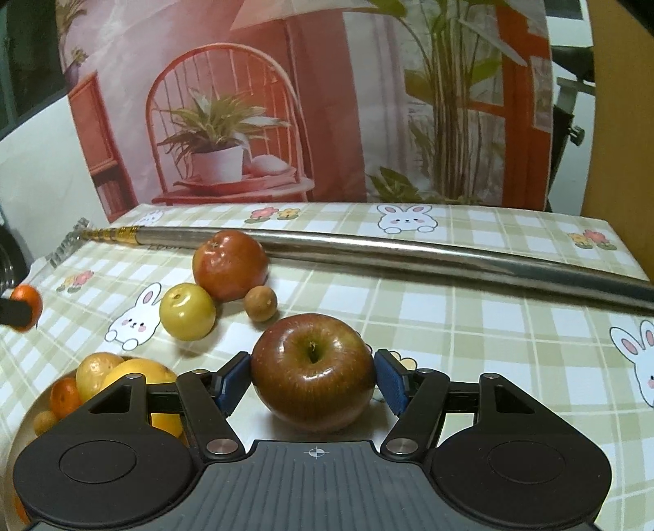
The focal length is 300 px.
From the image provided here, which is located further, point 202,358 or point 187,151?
point 187,151

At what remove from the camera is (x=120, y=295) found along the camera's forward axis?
1.093ft

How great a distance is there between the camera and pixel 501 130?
45.6 centimetres

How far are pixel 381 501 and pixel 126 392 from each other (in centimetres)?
7.5

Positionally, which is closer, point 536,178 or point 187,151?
point 536,178

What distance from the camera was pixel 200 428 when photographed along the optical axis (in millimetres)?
63

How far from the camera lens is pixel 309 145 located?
0.602 meters

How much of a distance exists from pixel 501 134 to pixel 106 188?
1104 mm

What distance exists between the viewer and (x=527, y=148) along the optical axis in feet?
1.500

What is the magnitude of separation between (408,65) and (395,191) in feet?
0.897

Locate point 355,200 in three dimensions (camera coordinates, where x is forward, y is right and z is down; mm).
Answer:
(655, 90, -187)

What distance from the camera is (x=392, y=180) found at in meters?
0.603

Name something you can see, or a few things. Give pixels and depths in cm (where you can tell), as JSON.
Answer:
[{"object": "big yellow-orange fruit", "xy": [151, 369]}, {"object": "lemon", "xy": [98, 370], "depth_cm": 16.5}, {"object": "dark red apple", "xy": [313, 372], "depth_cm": 12.1}]

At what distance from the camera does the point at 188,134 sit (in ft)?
2.095

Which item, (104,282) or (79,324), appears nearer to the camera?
(79,324)

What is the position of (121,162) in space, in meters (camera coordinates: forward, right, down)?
(0.724, -0.579, -0.367)

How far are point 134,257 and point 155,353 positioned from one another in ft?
0.761

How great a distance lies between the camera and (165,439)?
0.182 feet
